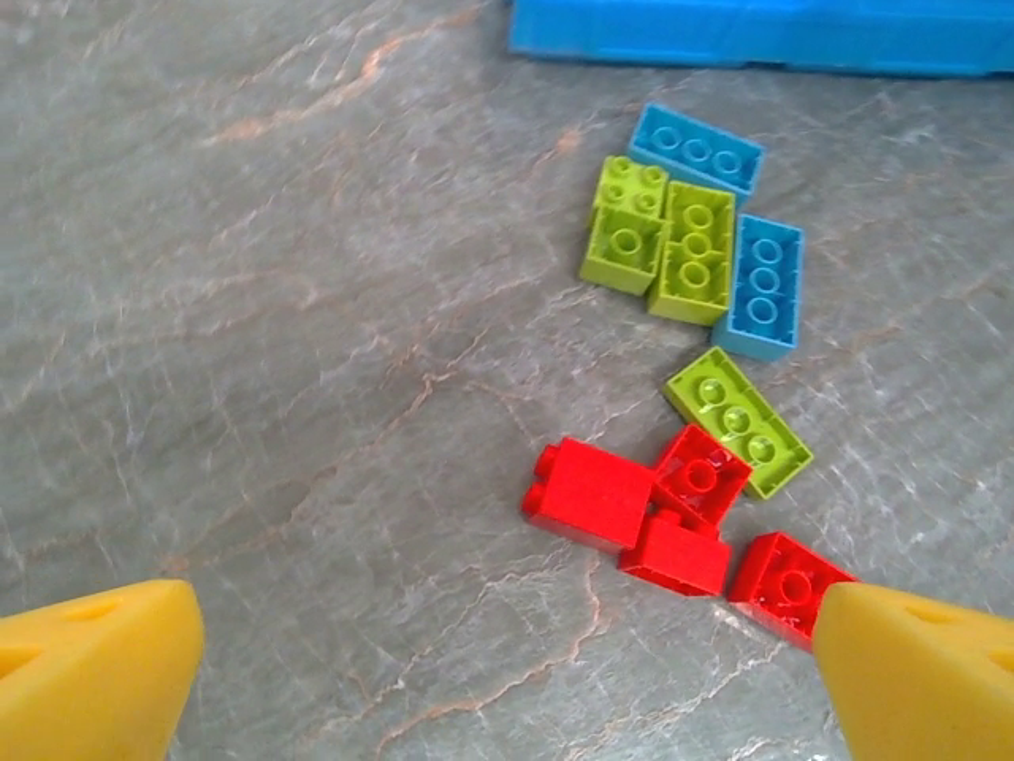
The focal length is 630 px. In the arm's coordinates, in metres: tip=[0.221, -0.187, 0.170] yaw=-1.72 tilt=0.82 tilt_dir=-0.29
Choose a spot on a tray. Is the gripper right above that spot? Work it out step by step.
Tray: at (761, 32)
Going straight down, the gripper lands at: (451, 615)
Offset right in the picture: about 0.149 m
Offset up in the picture: about 0.275 m
Picture right, in the arm's axes = (cos(yaw), sin(yaw)) = (cos(-1.72), sin(-1.72)) = (-0.149, -0.989)
Picture up, in the arm's axes = (-sin(yaw), cos(yaw)) = (0.989, -0.149)
Move = offset right * picture right + offset up * picture up = 0.149 * (-0.149, -0.989) + 0.275 * (0.989, -0.149) = (0.250, -0.188) m
New position = tip + move = (0.221, -0.187) + (0.250, -0.188) = (0.471, -0.375) m
Length of the move = sqrt(0.250^2 + (-0.188)^2) = 0.313 m
Lined up (within 0.02 m)? 0.313 >= 0.02, so no
